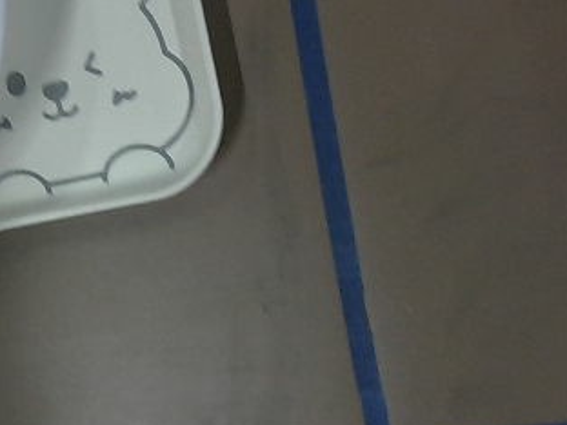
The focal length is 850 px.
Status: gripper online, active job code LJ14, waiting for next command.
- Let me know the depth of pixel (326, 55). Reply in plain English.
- Relative to the camera, pixel (326, 55) sits at a depth of 13.7 in.
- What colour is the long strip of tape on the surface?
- Blue
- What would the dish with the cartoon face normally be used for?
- Holding or serving food
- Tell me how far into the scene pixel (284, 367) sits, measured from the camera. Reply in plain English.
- The range from the camera to pixel (284, 367) is 14.4 in.
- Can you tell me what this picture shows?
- A pale tray or plate with a cute winking animal face drawn on it sits at the upper left of a brownish surface, with a strip of blue tape running down the surface beside it.
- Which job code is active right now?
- LJ14
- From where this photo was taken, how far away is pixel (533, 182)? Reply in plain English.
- Pixel (533, 182) appears at a camera distance of 13.7 in.
